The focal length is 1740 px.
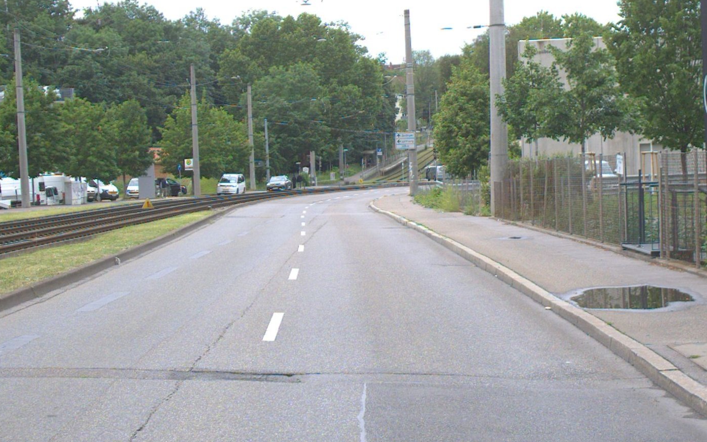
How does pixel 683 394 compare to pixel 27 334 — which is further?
pixel 27 334

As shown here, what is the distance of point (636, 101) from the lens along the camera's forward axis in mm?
47914

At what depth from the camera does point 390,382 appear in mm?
13176

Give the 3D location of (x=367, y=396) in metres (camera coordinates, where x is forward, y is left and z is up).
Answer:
(12.17, -0.10, -1.22)

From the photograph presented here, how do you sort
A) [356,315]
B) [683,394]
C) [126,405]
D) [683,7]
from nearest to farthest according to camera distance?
[126,405] < [683,394] < [356,315] < [683,7]

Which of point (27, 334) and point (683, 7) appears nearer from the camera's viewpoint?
point (27, 334)

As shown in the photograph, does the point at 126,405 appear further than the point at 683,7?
No

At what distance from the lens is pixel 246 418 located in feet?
36.2

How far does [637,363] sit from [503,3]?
4273cm

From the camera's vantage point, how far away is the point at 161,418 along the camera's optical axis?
11.1 metres

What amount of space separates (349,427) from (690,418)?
7.72 feet

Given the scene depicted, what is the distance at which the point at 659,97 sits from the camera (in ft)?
187

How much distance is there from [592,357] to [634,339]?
2.02 ft

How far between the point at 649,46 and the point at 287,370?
45.4 metres

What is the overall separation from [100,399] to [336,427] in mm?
1985

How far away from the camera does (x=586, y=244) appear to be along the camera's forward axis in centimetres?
3258

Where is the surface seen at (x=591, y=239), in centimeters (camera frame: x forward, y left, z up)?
(3388, -461, -35)

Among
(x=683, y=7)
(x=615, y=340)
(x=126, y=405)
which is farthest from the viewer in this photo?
(x=683, y=7)

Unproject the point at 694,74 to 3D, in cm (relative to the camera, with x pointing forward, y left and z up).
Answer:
(5562, -1082, 463)

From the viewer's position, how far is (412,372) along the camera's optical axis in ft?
44.6

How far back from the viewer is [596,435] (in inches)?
419

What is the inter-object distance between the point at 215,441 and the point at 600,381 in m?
4.42

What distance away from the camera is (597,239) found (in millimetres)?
33540
